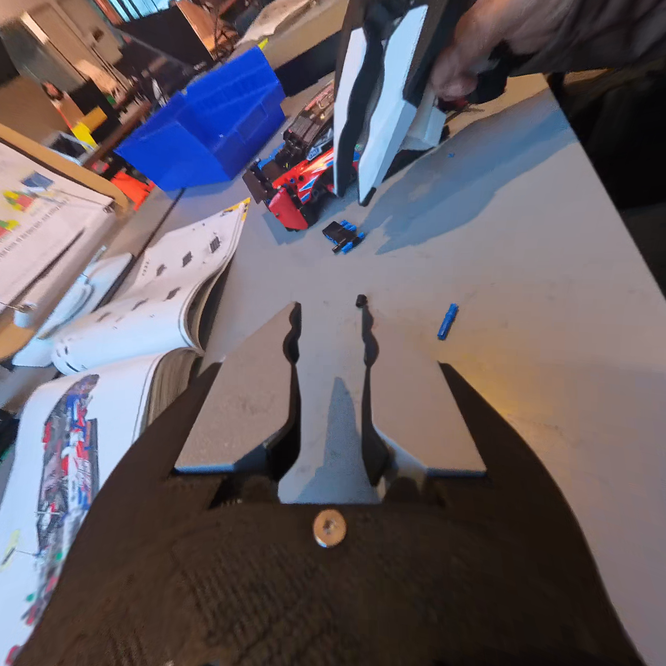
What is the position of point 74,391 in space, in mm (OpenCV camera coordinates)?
(-237, 53, 256)

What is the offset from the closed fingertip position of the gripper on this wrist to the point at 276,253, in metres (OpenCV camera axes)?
(-0.062, -0.072, 0.153)

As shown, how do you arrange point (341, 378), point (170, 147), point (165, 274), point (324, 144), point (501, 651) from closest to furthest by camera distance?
point (501, 651), point (341, 378), point (324, 144), point (165, 274), point (170, 147)

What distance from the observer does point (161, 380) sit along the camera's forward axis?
0.221 meters

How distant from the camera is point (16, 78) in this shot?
1318 millimetres

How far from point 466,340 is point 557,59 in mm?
224

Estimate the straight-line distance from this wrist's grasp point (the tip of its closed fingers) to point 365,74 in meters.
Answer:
0.172

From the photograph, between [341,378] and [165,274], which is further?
[165,274]

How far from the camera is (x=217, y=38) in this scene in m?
0.850

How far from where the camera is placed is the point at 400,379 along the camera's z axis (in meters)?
0.087

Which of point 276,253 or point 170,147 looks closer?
point 276,253

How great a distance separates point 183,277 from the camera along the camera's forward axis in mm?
347

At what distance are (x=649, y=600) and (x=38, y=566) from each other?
0.342 m

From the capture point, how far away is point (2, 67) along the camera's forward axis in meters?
1.258

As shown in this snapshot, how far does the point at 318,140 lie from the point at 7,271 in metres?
0.405

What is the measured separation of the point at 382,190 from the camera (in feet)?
0.926

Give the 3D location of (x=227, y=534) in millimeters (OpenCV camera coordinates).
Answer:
(-18, 35, 49)

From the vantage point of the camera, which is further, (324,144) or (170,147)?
(170,147)

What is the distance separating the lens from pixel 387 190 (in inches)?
10.98

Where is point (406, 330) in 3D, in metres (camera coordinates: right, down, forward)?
(0.050, -0.002, 0.189)

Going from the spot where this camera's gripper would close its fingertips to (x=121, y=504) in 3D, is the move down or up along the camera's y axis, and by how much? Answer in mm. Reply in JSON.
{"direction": "down", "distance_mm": 50}

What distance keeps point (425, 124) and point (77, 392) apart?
0.360m

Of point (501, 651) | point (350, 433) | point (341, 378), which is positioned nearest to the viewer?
point (501, 651)

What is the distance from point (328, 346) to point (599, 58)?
0.287 meters

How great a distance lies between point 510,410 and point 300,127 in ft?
1.057

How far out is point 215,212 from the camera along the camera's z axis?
444mm

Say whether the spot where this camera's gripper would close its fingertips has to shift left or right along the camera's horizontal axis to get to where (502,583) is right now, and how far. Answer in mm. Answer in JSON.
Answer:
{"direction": "right", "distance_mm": 27}
